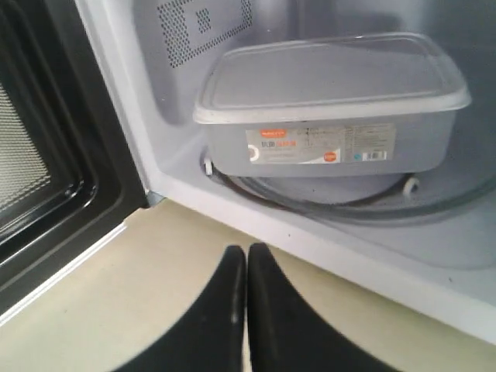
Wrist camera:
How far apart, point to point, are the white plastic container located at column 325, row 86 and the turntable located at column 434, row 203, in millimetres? 112 millimetres
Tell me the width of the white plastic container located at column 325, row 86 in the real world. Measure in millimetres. 182 millimetres
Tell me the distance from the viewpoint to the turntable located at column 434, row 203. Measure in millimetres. 269 millimetres
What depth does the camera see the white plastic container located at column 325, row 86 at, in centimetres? 27.5 centimetres
